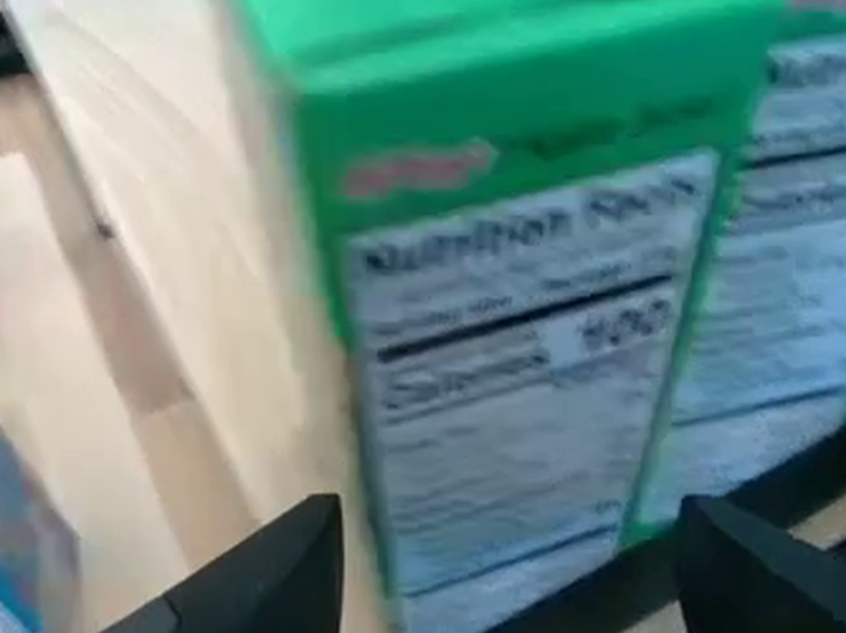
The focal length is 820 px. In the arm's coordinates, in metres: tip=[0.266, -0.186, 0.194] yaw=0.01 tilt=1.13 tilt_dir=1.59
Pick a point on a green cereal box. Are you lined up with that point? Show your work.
Green cereal box: pixel (510, 74)
Going straight down, the gripper lands at: (518, 531)
Offset right in the image ≈ -0.004 m
Offset up in the image ≈ 0.003 m
Image right, in the arm's axes = (cos(yaw), sin(yaw)) = (cos(0.01), sin(0.01)) = (1.000, 0.010)
Image up, in the arm's axes = (-sin(yaw), cos(yaw)) = (-0.010, 1.000)
Move = offset right × image right + offset up × image up = -0.004 × (1.000, 0.010) + 0.003 × (-0.010, 1.000) = (-0.004, 0.003) m
New position = tip + move = (0.266, -0.186) + (-0.004, 0.003) = (0.262, -0.183) m
Length of the move = √((-0.004)² + 0.003²) = 0.005 m
Lined up (within 0.02 m)? 0.005 < 0.02, so yes
